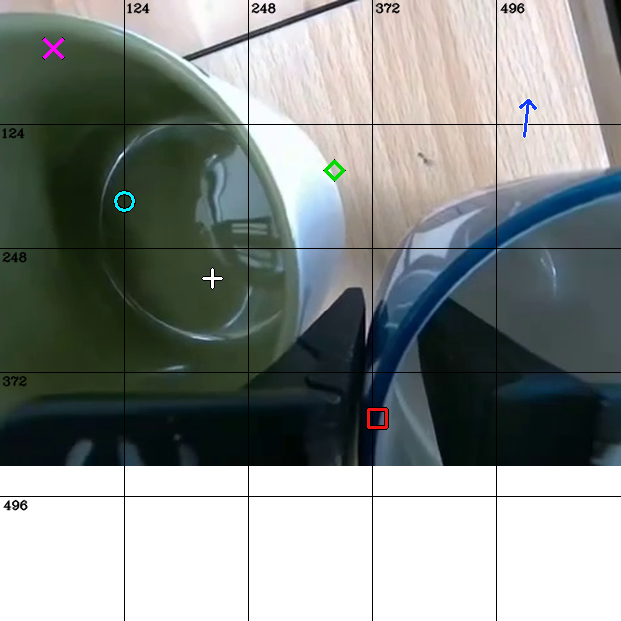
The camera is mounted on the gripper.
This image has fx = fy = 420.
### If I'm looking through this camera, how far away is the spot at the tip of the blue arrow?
14.8 centimeters

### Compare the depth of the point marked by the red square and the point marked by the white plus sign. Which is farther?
The point marked by the white plus sign

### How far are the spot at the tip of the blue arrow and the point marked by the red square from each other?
13.0 centimeters

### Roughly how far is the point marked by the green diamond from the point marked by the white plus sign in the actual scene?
6.1 centimeters

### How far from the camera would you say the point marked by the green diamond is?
16.0 centimeters

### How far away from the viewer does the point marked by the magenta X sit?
8.1 centimeters

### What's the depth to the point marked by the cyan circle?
15.8 centimeters

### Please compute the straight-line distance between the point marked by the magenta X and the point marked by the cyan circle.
8.2 centimeters

